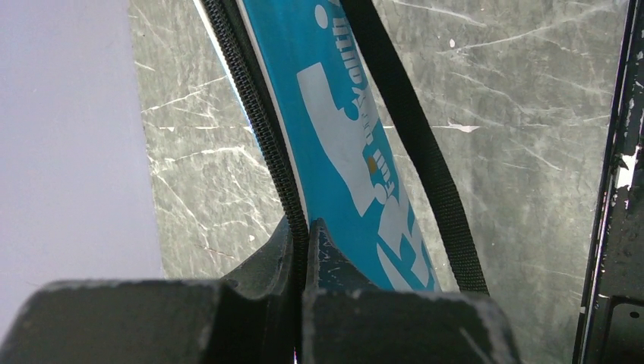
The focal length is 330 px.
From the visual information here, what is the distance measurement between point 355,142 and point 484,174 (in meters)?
0.217

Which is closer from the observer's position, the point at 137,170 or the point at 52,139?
the point at 52,139

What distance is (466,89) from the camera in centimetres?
33.4

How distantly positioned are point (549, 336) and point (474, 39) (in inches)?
12.41

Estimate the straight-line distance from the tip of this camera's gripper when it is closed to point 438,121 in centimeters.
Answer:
25.9

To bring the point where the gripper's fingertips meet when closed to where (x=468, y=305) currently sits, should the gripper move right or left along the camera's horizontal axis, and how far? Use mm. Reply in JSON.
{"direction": "right", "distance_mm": 21}

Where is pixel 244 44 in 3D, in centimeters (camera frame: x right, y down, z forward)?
(-2.5, -4.5, 10.4)

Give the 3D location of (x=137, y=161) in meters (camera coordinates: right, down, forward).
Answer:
(-0.363, -0.045, 0.645)

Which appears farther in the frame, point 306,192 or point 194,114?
point 194,114

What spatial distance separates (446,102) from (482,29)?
0.076m

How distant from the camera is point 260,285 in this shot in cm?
7.4

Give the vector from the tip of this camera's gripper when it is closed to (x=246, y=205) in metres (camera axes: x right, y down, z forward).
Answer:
(-0.115, 0.017, 0.384)

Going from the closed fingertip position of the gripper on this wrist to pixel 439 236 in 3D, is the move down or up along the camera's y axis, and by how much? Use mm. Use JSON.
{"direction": "down", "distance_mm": 43}

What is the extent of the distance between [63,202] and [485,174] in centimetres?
64.2

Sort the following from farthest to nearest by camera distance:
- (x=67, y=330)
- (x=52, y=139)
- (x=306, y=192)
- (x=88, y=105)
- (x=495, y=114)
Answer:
(x=88, y=105) → (x=52, y=139) → (x=495, y=114) → (x=306, y=192) → (x=67, y=330)

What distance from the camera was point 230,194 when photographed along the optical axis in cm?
54.7

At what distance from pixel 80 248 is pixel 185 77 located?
355 mm

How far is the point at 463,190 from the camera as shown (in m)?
0.355

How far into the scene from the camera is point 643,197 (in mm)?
279

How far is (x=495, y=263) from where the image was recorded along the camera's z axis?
1.155 feet

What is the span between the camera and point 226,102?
51.2 cm

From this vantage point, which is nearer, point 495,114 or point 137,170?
point 495,114

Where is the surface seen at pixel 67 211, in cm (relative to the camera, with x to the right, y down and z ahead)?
(-43.3, 4.8, 55.3)

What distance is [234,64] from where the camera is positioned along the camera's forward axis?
10.4 cm

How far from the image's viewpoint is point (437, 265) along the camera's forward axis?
38.7 cm

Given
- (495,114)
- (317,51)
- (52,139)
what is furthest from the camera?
(52,139)

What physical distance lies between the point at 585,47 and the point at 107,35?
694 millimetres
